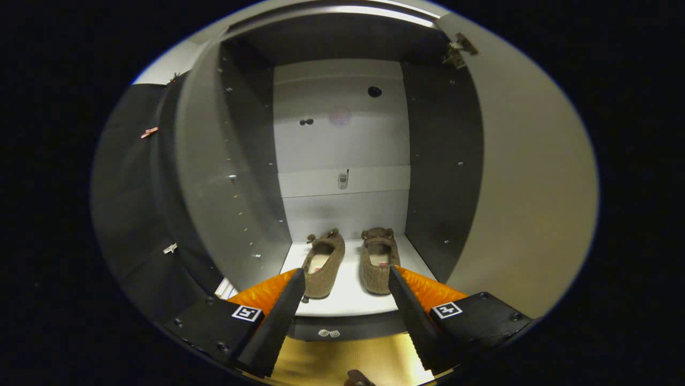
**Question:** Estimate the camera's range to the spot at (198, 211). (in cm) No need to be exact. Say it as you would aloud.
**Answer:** fourteen centimetres

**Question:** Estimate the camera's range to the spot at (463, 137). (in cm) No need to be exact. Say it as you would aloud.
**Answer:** twenty centimetres

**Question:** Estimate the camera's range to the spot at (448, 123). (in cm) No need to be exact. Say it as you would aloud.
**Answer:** twenty-three centimetres

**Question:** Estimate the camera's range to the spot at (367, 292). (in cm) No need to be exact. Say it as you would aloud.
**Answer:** twenty-nine centimetres

